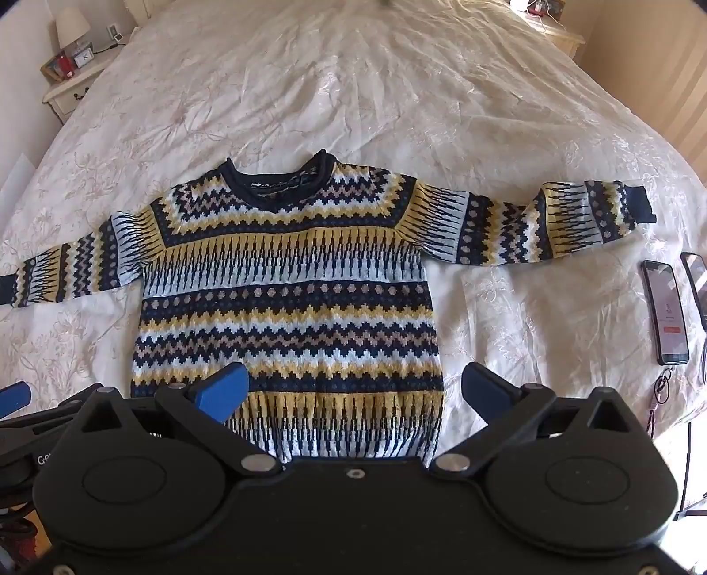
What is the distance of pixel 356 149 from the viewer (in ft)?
1.678

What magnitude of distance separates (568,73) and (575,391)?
86.9 cm

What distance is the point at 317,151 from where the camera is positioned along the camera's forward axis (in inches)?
20.01

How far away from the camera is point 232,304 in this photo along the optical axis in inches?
15.55

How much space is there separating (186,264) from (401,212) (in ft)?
1.037

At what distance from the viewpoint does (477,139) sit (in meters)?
0.506

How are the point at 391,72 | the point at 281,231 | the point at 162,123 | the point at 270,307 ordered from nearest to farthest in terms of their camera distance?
the point at 270,307
the point at 281,231
the point at 162,123
the point at 391,72

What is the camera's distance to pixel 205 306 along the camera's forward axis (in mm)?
391

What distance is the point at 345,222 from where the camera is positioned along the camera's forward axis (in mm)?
454

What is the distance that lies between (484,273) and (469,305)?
57 millimetres

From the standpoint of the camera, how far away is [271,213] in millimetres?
459

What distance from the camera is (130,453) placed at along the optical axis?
0.050 meters

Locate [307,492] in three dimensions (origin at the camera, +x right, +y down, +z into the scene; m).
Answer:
(-0.009, 0.035, 0.049)

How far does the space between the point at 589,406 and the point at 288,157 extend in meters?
0.530

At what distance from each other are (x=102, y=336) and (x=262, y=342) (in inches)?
10.26

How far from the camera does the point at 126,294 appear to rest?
40.0cm

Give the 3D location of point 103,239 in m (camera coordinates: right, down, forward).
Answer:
(-0.426, -0.085, 0.426)

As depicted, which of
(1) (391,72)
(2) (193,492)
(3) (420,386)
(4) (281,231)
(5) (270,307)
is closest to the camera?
(2) (193,492)

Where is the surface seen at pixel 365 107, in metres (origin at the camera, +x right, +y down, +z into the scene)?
(0.015, -0.347, 0.560)

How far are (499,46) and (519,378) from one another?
968 mm

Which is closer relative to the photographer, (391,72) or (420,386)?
(420,386)

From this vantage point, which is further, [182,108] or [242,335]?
[182,108]

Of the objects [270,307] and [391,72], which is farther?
[391,72]
